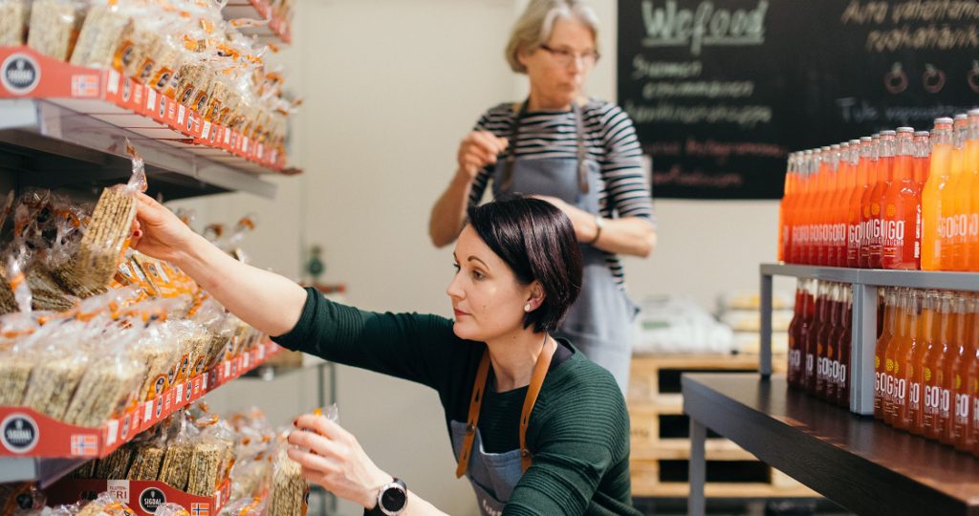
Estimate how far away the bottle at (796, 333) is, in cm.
247.5
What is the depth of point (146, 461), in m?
1.746
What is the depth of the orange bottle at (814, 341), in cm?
234.6
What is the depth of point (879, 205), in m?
2.008
